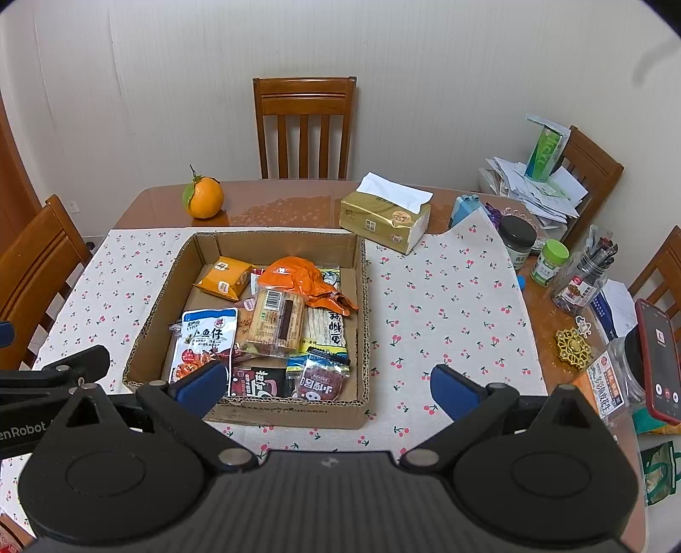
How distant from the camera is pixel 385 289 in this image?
460 mm

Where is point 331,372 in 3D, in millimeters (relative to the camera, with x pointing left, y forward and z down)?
(-2, 329, 86)

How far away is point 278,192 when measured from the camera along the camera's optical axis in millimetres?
635

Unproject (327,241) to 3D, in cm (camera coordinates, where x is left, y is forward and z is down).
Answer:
(0.3, 44.1, -7.1)

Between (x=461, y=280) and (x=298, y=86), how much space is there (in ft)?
3.097

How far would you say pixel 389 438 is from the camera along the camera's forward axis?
0.316 metres

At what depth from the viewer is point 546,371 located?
0.365 metres

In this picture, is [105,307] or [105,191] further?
[105,191]

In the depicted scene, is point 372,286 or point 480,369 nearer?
point 480,369

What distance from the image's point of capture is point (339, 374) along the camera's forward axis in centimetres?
32.9

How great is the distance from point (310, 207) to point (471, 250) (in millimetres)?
310

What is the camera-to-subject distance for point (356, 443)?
12.34 inches

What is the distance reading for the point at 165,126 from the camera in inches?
44.27

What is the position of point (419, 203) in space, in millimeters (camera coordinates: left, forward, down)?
(-153, 508, -150)

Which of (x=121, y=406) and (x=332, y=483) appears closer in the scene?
(x=332, y=483)

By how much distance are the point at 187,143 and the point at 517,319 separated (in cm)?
139.0

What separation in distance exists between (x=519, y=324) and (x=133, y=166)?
5.426 feet

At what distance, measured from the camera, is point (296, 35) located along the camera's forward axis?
34.23 inches

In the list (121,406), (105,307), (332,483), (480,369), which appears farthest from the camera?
(105,307)

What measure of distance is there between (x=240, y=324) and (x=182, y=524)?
1.112ft

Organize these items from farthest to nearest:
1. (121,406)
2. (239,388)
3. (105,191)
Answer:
(105,191), (239,388), (121,406)

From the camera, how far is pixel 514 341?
39.8 cm

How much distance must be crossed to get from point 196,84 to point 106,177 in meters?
0.750
